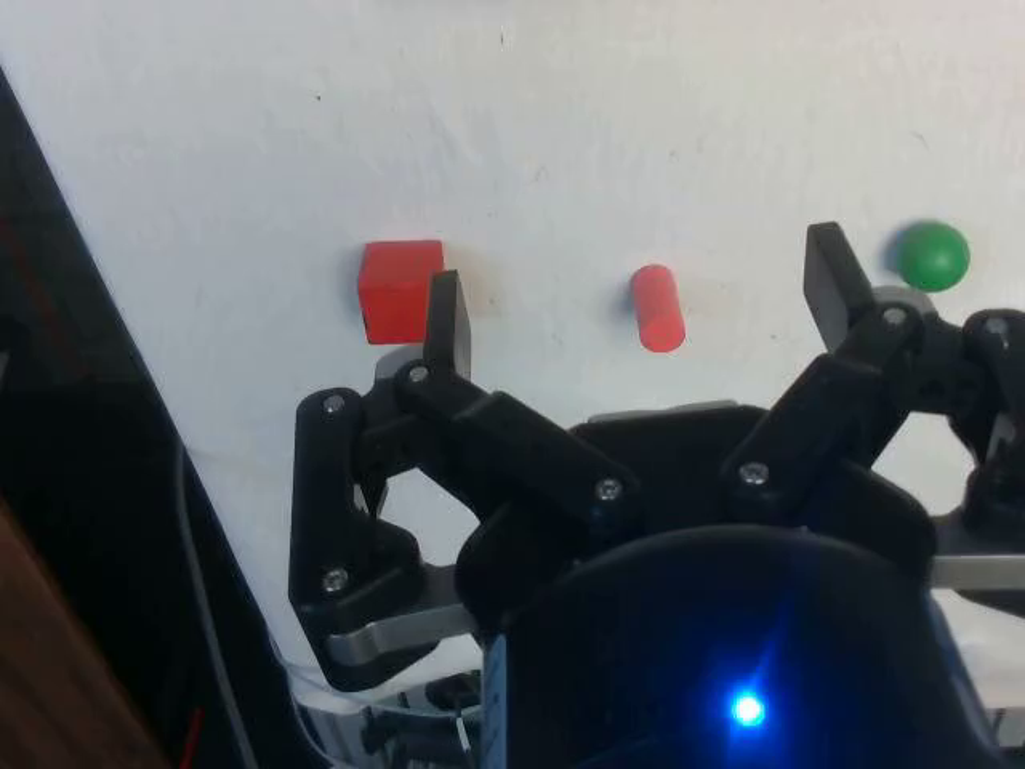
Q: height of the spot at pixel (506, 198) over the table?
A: 0.0 cm
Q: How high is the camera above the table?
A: 55.8 cm
